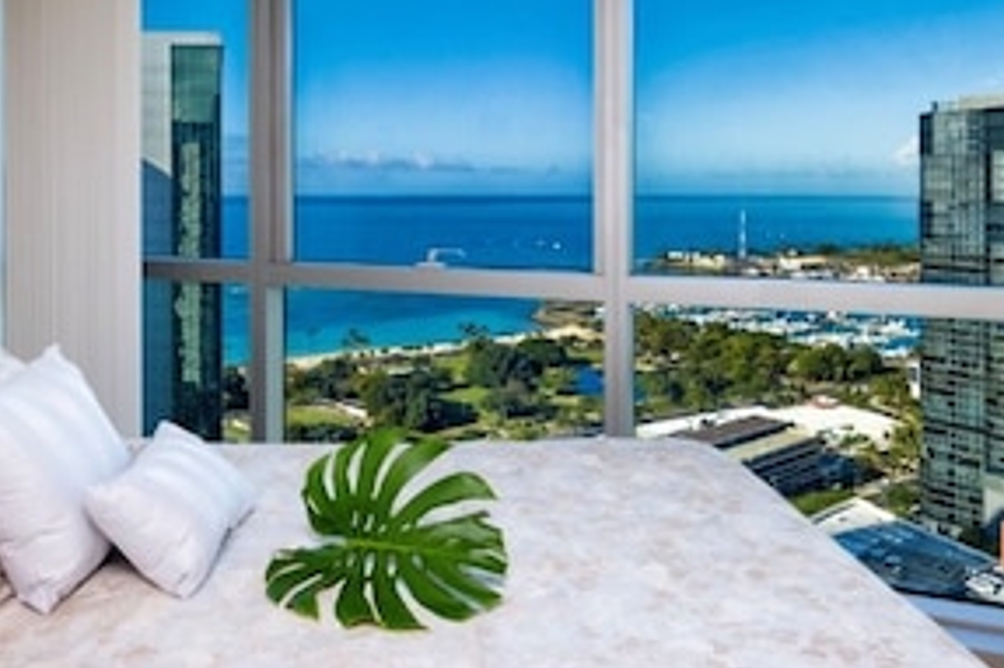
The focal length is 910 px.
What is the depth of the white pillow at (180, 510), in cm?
161.3
